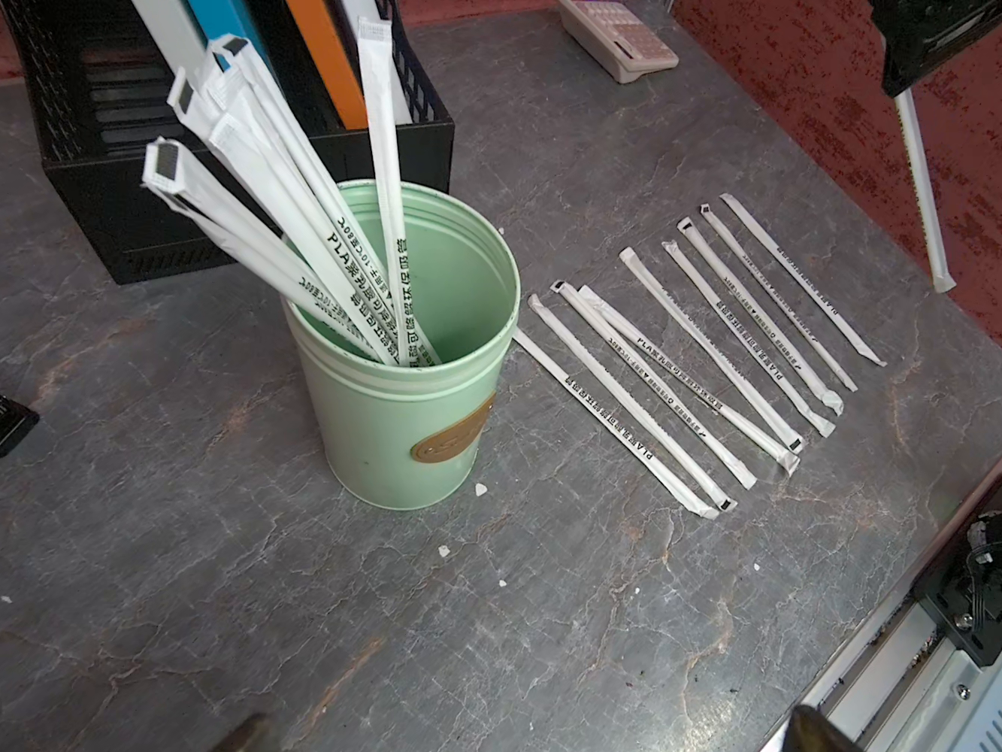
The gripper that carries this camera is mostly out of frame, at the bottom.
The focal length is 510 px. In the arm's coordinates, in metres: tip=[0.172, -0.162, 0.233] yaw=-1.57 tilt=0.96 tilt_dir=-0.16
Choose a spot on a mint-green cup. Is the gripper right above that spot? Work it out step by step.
Mint-green cup: at (398, 418)
Spot straight below the gripper: (442, 728)
Error right in the image ≈ -0.038 m
Error up in the image ≈ 0.120 m
Image right, in the arm's axes = (cos(yaw), sin(yaw)) = (cos(-1.57), sin(-1.57)) = (0.001, -1.000)
Image up, in the arm's axes = (-sin(yaw), cos(yaw)) = (1.000, 0.001)
Move = error right × image right + error up × image up = -0.038 × (0.001, -1.000) + 0.120 × (1.000, 0.001) = (0.120, 0.038) m
Goal = tip + move = (0.172, -0.162) + (0.120, 0.038) = (0.292, -0.124) m
Length of the move = √(0.120² + 0.038²) = 0.126 m
Lined up (within 0.02 m)? 0.126 ≥ 0.02, so no
